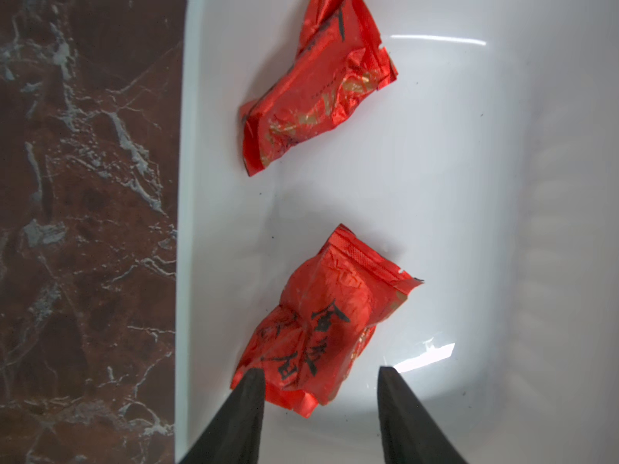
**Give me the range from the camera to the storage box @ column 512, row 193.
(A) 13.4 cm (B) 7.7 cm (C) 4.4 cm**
A

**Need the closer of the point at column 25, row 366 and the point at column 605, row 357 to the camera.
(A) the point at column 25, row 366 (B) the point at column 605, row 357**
B

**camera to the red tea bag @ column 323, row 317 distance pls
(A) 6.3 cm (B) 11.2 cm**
B

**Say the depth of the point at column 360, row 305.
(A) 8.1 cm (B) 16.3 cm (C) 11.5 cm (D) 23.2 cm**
C

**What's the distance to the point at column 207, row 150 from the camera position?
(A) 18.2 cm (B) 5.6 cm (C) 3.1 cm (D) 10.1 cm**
D

